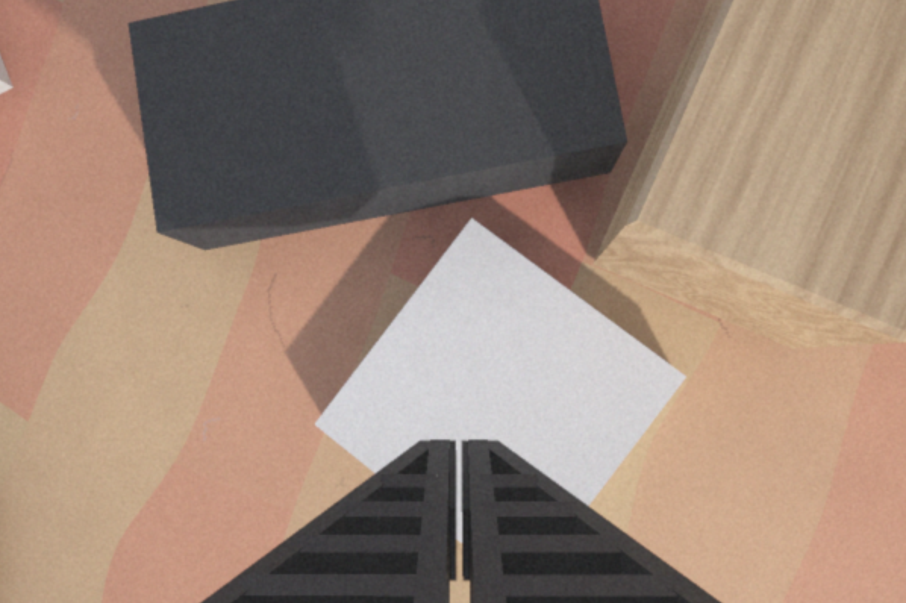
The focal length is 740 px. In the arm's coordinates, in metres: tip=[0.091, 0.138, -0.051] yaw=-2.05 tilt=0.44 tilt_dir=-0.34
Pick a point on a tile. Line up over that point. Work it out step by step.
Tile: at (502, 373)
Where the gripper would land: (468, 452)
Gap right in the picture ≈ 0.006 m
Gap up in the picture ≈ 0.014 m
Picture right, in the arm's axes = (cos(yaw), sin(yaw)) = (cos(-2.05), sin(-2.05)) = (-0.461, -0.887)
Picture up, in the arm's axes = (-sin(yaw), cos(yaw)) = (0.887, -0.461)
Move = gap right × picture right + gap up × picture up = 0.006 × (-0.461, -0.887) + 0.014 × (0.887, -0.461) = (0.010, -0.012) m
Goal = tip + move = (0.091, 0.138) + (0.010, -0.012) = (0.101, 0.126) m
Length of the move = √(0.010² + (-0.012)²) = 0.016 m
Lined up already (within 0.02 m)? 0.016 < 0.02, so yes
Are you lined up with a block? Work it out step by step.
Block: at (378, 93)
Where the gripper would land: (468, 452)
Gap right in the picture ≈ -0.014 m
Gap up in the picture ≈ 0.062 m
Picture right, in the arm's axes = (cos(yaw), sin(yaw)) = (cos(-2.05), sin(-2.05)) = (-0.461, -0.887)
Picture up, in the arm's axes = (-sin(yaw), cos(yaw)) = (0.887, -0.461)
Move = gap right × picture right + gap up × picture up = -0.014 × (-0.461, -0.887) + 0.062 × (0.887, -0.461) = (0.061, -0.016) m
Goal = tip + move = (0.091, 0.138) + (0.061, -0.016) = (0.152, 0.122) m
Length of the move = √(0.061² + (-0.016)²) = 0.063 m
Lined up (within 0.02 m)? 0.063 ≥ 0.02, so no
